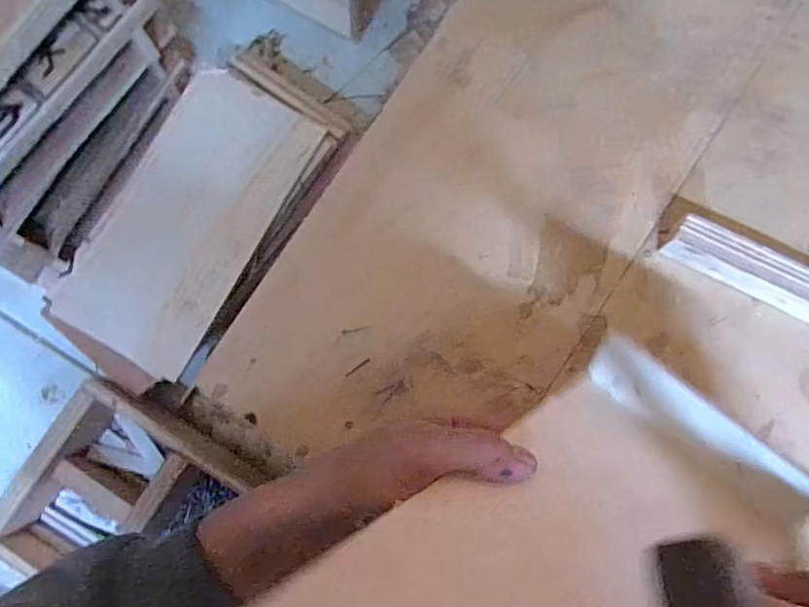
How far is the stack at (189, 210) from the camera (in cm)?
47.6
